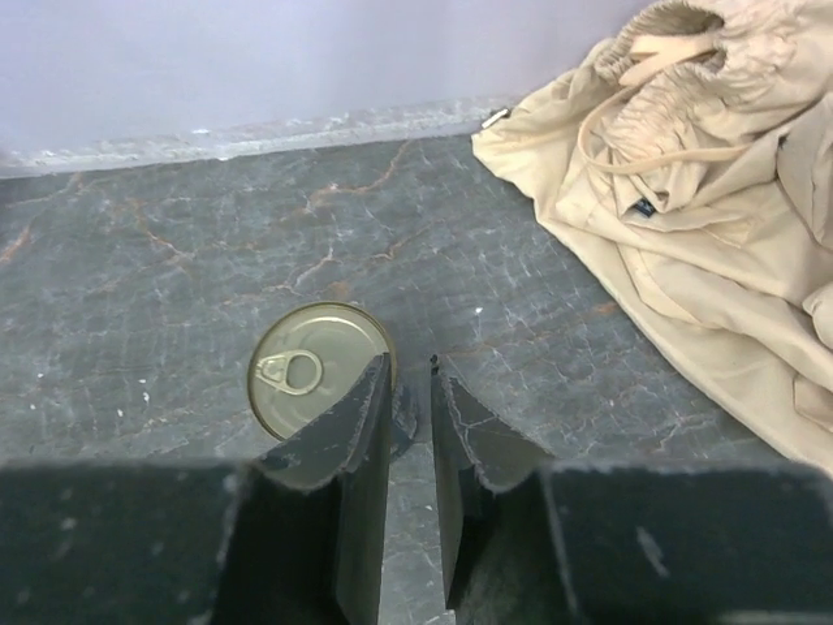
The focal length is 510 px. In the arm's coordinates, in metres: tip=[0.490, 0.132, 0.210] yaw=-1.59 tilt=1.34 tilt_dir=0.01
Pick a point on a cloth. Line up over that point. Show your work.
Cloth: pixel (703, 195)
Going straight down, the gripper lands at: (449, 473)
Error right in the image: about 0.176 m
Error up in the image: about 0.165 m
Image right, in the arm's axes = (cos(yaw), sin(yaw)) = (cos(-1.59), sin(-1.59)) = (-0.019, -1.000)
Image up, in the arm's axes = (-sin(yaw), cos(yaw)) = (1.000, -0.019)
Move = error right * image right + error up * image up = 0.176 * (-0.019, -1.000) + 0.165 * (1.000, -0.019) = (0.162, -0.179) m
New position = tip + move = (0.490, 0.132) + (0.162, -0.179) = (0.652, -0.047) m
Distance to move = sqrt(0.162^2 + (-0.179)^2) = 0.241 m
Lined up before the move (within 0.02 m)? 0.241 >= 0.02, so no
